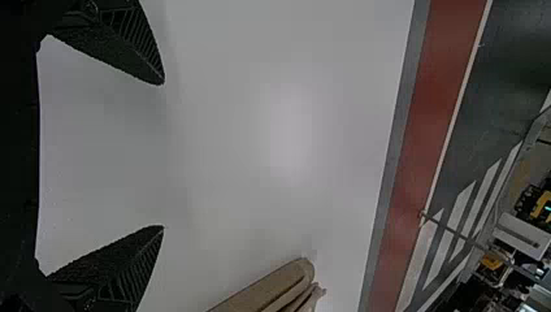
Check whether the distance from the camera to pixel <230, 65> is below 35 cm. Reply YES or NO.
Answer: YES
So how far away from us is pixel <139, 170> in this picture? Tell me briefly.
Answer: The range from the camera to pixel <139, 170> is 22.4 cm.
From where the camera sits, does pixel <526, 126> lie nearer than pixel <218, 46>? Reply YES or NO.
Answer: NO
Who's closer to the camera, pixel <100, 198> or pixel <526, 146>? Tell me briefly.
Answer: Out of pixel <100, 198> and pixel <526, 146>, closest to the camera is pixel <100, 198>.
